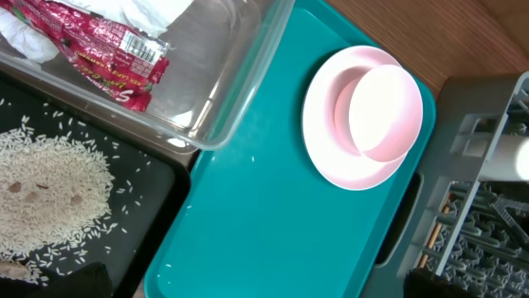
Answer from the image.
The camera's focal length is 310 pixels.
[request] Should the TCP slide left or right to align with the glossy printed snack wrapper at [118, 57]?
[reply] left
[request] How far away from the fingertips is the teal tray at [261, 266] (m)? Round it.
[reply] 0.32 m
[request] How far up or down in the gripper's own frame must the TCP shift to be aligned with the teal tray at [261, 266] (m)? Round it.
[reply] 0.22 m down
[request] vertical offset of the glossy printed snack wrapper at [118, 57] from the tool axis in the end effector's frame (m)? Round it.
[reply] 0.04 m up
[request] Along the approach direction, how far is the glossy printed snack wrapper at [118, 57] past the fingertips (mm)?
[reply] 216 mm
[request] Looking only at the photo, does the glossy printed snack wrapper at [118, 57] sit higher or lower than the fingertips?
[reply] higher
